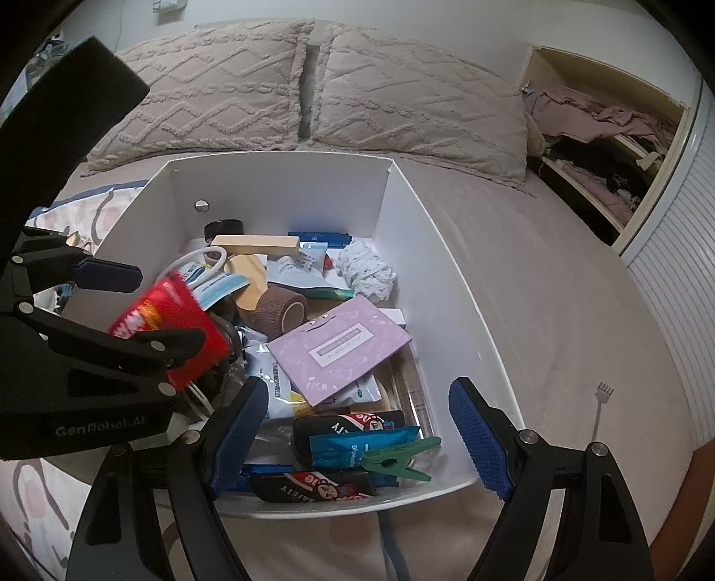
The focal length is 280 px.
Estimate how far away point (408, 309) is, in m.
0.250
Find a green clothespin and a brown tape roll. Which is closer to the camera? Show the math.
Green clothespin: at (391, 461), depth ≈ 14.4 cm
Brown tape roll: at (279, 311), depth ≈ 20.3 cm
Compare the depths: 14.4 < 20.3
Closer: green clothespin
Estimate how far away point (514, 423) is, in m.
0.111
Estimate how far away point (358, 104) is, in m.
0.528
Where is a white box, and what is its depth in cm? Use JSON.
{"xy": [279, 192], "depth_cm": 28.9}
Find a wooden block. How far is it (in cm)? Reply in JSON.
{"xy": [237, 245], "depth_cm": 25.6}
